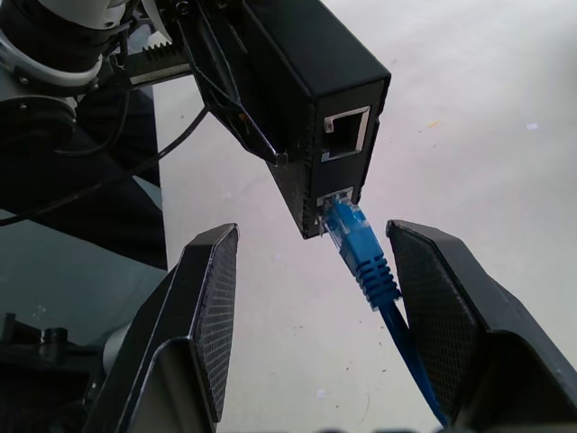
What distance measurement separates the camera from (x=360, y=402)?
0.615 feet

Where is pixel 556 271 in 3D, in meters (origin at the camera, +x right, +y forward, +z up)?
(0.143, 0.184, -0.029)

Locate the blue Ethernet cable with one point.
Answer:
[363, 255]

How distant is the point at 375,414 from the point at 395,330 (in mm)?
117

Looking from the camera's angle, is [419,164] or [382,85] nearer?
[382,85]

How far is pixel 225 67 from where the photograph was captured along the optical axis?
0.100m

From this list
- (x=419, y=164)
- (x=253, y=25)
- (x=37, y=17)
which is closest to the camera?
(x=253, y=25)

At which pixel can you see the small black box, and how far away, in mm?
(310,94), 77 mm

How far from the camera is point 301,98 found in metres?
0.081

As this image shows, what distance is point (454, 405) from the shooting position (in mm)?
67

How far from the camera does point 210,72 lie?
105 mm

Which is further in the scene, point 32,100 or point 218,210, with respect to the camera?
point 218,210

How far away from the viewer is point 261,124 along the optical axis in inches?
3.83

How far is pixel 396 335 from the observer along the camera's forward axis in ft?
0.297

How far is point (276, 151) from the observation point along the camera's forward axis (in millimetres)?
98

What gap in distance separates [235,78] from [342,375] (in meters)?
0.168

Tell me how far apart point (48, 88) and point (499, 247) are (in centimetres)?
28.8

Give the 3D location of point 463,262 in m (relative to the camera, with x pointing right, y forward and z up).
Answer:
(0.036, 0.071, -0.009)

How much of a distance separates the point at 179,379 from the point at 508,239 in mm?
204
